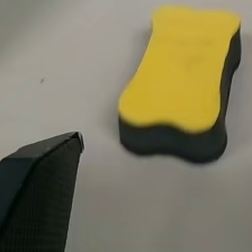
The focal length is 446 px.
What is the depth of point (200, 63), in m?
0.156
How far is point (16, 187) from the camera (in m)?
0.069
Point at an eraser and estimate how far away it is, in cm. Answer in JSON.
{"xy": [179, 80], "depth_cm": 15.2}
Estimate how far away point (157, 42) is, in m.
0.164
